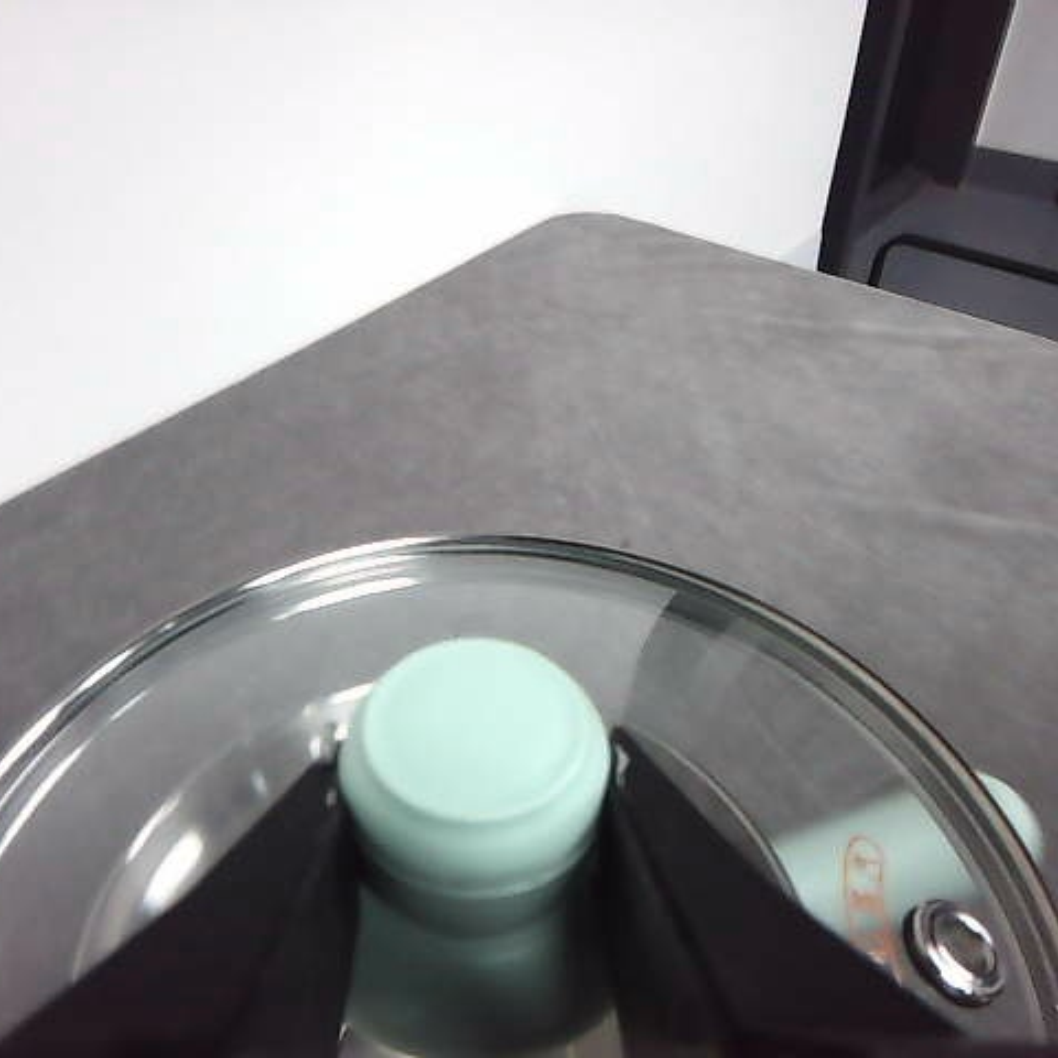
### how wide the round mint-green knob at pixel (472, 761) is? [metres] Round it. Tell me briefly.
The round mint-green knob at pixel (472, 761): about 0.03m.

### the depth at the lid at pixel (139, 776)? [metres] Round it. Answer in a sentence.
It's roughly 0.16m from the lens.

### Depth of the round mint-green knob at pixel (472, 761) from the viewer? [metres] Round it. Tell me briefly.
Roughly 0.10m.

